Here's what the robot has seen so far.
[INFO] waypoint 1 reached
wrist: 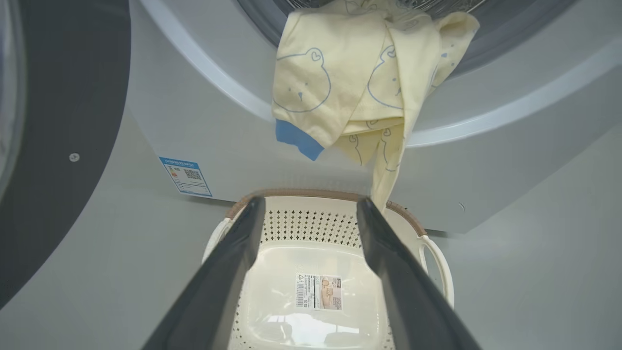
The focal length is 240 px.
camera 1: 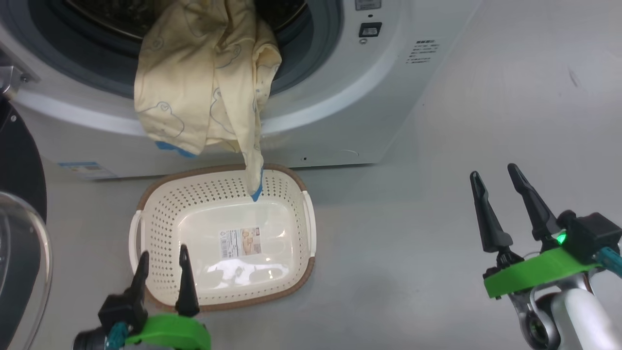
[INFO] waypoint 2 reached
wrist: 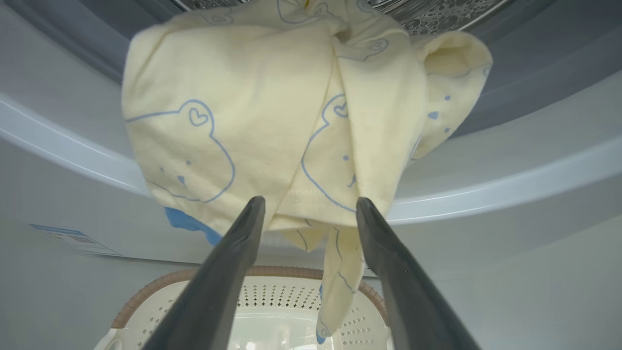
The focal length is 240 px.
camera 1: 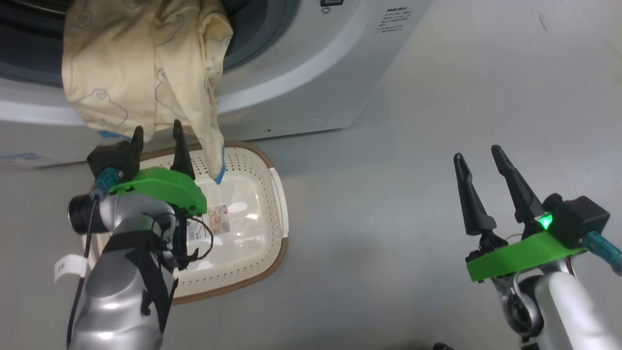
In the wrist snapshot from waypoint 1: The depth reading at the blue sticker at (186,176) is 43.2 centimetres.
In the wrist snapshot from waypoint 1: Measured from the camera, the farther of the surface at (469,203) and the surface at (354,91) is the surface at (469,203).
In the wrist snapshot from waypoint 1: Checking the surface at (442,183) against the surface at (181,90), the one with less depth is the surface at (181,90).
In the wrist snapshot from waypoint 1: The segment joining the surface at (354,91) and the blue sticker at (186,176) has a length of 34.0 centimetres.
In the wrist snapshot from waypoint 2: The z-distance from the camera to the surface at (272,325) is 34.7 centimetres.
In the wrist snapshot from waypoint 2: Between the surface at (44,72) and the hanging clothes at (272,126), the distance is 12.7 centimetres.
